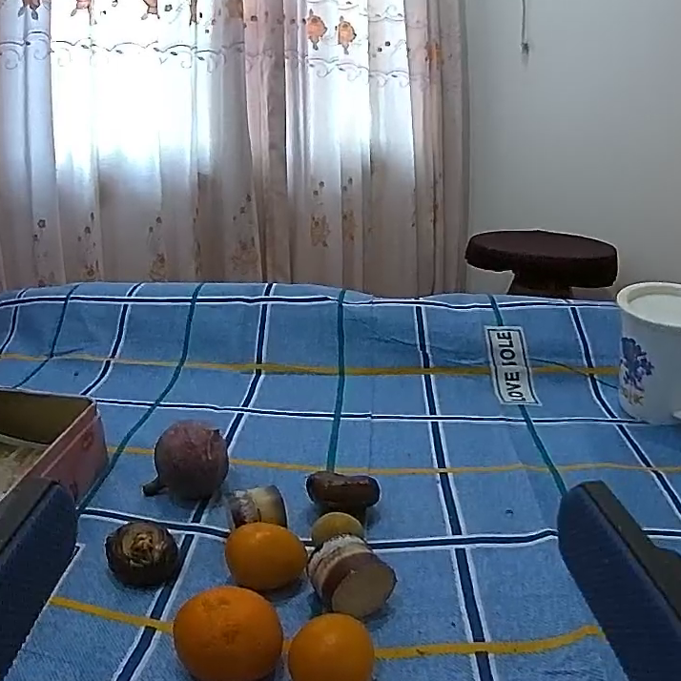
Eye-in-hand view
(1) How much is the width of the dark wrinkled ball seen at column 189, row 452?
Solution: 0.045 m
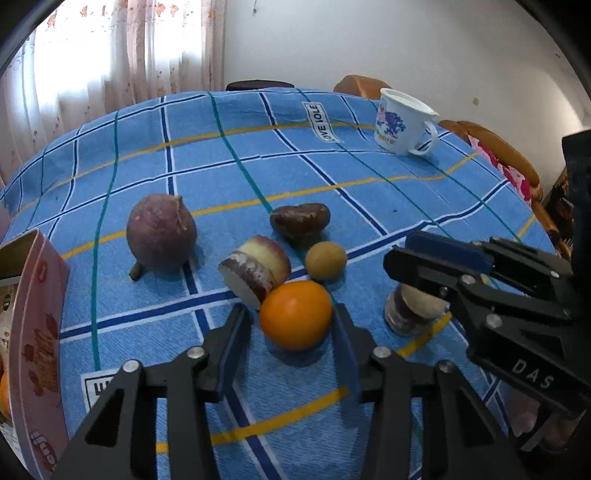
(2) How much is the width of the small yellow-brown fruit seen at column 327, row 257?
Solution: 0.026 m
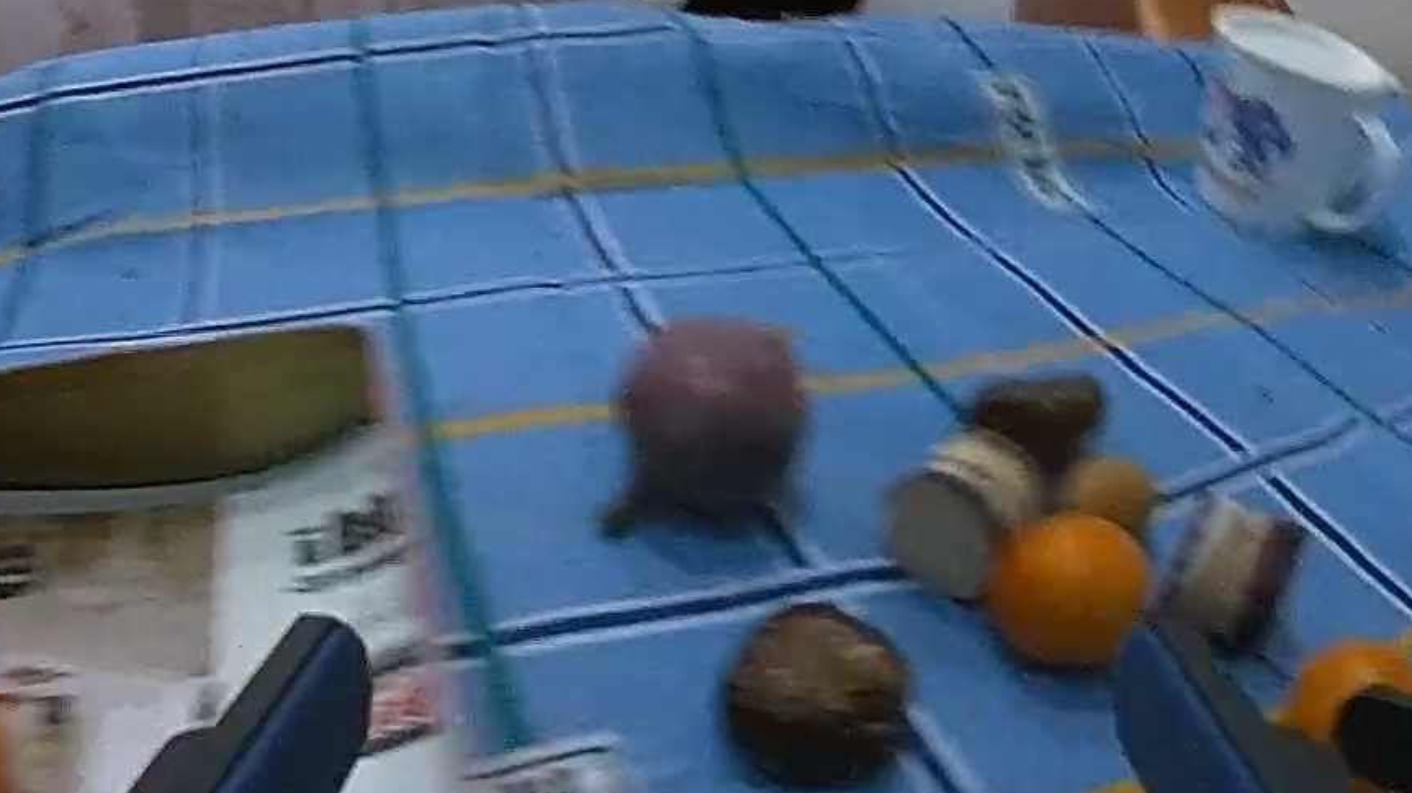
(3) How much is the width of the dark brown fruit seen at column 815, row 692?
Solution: 0.036 m
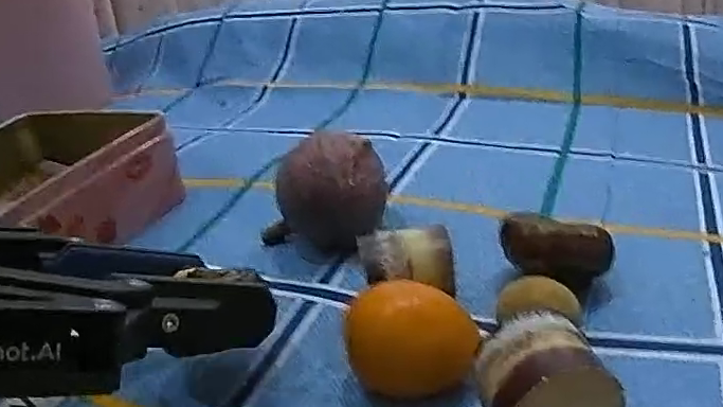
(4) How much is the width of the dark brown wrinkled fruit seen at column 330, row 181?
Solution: 0.045 m
